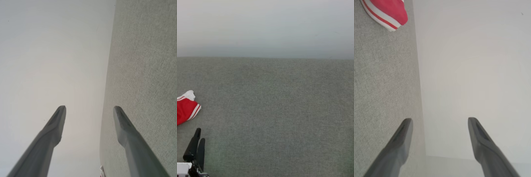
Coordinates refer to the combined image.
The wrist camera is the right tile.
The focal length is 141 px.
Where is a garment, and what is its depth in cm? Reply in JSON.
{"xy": [386, 12], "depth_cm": 16.1}
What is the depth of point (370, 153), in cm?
18.4
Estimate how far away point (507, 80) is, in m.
0.53
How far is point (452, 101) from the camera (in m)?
0.61
